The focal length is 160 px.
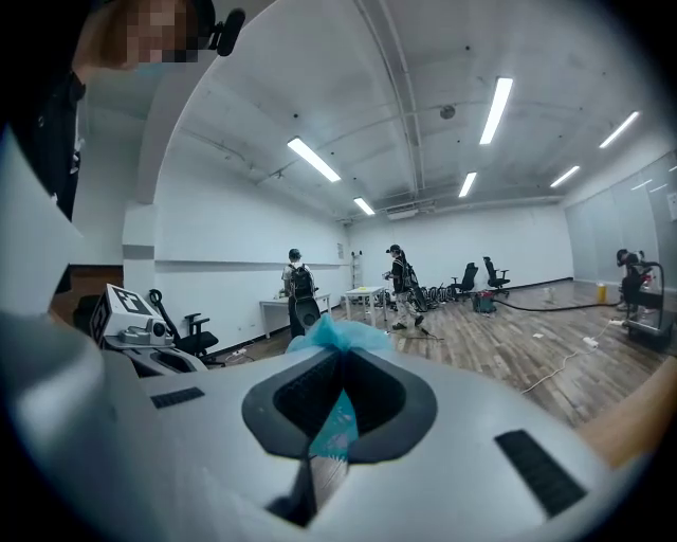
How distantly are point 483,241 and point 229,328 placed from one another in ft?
22.51

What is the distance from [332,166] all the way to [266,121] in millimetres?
1704

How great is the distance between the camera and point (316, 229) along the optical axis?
4.67 meters

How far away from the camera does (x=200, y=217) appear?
1.96 metres

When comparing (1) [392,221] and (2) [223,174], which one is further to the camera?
(1) [392,221]

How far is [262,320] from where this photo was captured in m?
2.85

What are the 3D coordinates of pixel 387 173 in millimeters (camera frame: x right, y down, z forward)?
(1141, -2229, 3597)

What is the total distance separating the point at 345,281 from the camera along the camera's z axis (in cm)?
595.1

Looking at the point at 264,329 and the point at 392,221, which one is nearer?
the point at 264,329

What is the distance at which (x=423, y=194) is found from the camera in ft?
14.72

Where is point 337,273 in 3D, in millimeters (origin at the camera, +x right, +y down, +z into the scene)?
(-136, 389, 5552)

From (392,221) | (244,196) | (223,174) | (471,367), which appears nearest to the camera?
(471,367)

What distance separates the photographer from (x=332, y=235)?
542.9 centimetres

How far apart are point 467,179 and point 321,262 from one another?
14.121 feet

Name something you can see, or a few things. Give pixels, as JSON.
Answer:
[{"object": "blue trash", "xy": [342, 335]}]

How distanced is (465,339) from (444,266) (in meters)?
3.38

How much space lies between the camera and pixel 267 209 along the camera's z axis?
3157 mm

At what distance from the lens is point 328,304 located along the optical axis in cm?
329.1
